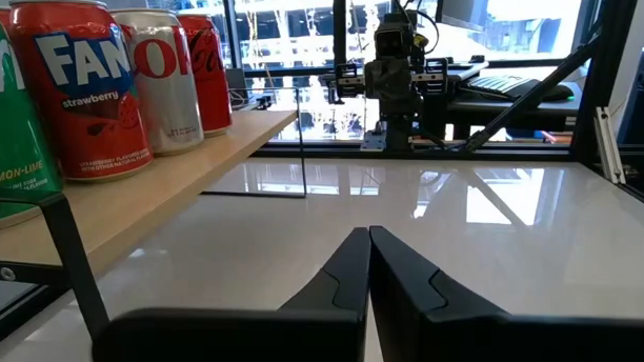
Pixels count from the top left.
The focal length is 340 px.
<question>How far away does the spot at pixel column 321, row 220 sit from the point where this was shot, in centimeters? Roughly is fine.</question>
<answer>~50 cm</answer>
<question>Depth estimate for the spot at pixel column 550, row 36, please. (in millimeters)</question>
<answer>~2878 mm</answer>
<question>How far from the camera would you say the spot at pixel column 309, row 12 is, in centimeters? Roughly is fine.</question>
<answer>~299 cm</answer>
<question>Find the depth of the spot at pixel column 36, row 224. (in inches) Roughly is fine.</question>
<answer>~8 in</answer>
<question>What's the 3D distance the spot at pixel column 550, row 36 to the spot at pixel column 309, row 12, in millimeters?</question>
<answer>~2081 mm</answer>
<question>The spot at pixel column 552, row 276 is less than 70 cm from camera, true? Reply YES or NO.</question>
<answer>YES</answer>
